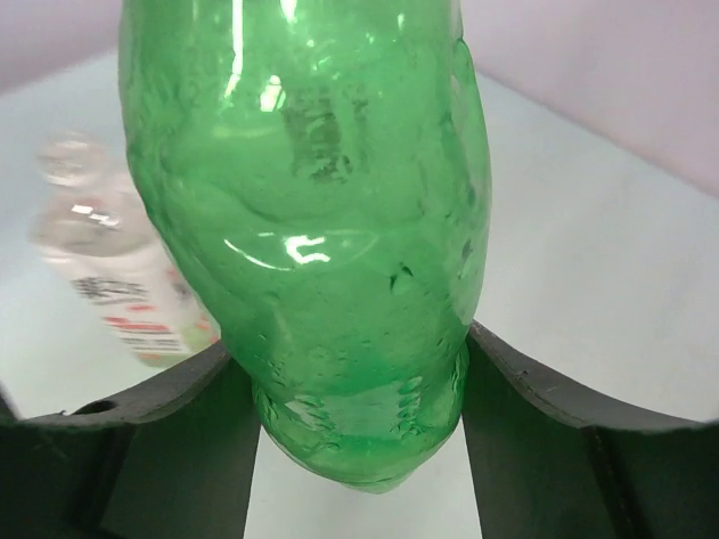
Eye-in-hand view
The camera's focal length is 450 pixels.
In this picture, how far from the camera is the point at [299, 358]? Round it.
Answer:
7 centimetres
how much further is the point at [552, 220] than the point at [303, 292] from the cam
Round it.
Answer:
44 centimetres
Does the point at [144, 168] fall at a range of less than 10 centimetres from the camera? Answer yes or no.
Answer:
yes
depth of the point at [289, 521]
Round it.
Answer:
33 centimetres
